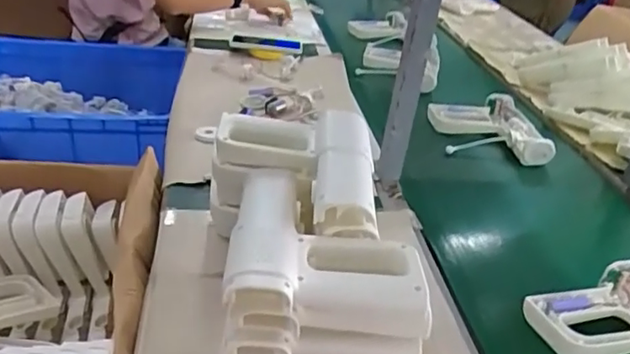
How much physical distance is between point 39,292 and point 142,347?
0.258m

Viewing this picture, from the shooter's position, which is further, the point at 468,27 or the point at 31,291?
the point at 468,27

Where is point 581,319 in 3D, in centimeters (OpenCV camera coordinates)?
(30.6, 16.4, 67.5)

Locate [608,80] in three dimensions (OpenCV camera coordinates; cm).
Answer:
(61.0, -20.1, 122.7)

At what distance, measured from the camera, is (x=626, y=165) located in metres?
1.017

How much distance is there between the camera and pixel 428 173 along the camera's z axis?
3.416ft

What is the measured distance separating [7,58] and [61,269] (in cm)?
85.2

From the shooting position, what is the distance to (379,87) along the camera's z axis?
4.808 ft

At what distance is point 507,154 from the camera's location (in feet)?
3.468

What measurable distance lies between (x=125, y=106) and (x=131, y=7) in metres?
0.395

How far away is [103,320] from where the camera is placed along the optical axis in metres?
0.801

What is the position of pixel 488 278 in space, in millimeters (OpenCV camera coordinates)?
(351, 206, 1196)

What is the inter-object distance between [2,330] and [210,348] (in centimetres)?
32.2

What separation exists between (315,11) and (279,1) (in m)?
0.269

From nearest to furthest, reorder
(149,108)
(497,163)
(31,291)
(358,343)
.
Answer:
(358,343) → (31,291) → (497,163) → (149,108)

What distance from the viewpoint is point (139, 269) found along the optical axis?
0.684 metres

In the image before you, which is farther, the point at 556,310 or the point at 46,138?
the point at 46,138

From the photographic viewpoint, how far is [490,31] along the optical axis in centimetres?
187.8

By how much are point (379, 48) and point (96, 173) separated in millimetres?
853

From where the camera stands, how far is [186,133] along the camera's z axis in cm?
113.2

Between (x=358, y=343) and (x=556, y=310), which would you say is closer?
(x=358, y=343)

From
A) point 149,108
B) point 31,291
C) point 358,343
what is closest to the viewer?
point 358,343

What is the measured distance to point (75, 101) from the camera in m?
1.298
